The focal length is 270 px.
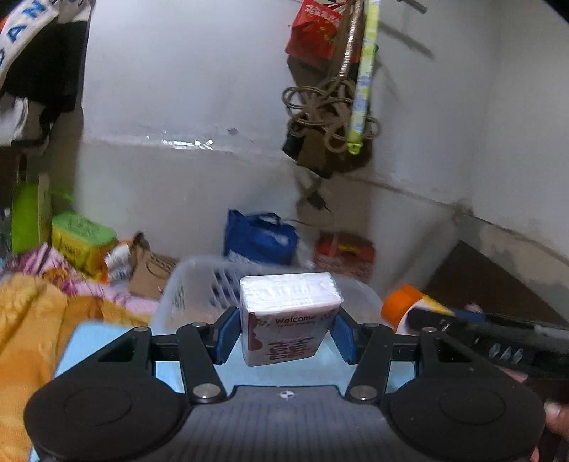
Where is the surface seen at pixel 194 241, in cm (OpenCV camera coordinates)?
(-34.6, -4.1, 99.9)

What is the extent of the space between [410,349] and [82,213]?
1.180 m

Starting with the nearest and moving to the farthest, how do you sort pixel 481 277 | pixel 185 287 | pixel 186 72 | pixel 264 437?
pixel 264 437 → pixel 185 287 → pixel 186 72 → pixel 481 277

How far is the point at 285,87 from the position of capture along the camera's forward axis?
32.09 inches

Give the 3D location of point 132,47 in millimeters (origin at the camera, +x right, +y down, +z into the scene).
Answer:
(-553, -749, 635)

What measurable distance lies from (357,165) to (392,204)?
1.282 ft

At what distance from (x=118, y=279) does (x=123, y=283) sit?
2.8cm

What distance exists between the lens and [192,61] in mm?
716

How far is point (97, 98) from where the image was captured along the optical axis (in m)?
0.690

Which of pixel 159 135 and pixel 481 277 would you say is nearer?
pixel 159 135

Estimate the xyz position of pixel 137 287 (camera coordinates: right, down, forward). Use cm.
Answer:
(-53.9, 13.4, 87.0)

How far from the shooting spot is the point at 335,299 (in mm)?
131

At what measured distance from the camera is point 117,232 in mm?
922

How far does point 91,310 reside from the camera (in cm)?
61.9

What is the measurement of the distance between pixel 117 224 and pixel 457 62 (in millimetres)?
1688

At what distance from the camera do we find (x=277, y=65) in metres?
0.773

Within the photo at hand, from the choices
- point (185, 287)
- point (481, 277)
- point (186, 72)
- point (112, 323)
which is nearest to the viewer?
point (185, 287)

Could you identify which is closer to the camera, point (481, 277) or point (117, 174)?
point (117, 174)

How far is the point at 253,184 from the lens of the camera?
3.110ft

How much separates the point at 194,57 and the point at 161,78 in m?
0.137

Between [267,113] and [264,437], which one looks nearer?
[264,437]

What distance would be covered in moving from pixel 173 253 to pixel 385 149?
37.56 inches

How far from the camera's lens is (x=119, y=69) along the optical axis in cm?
66.2
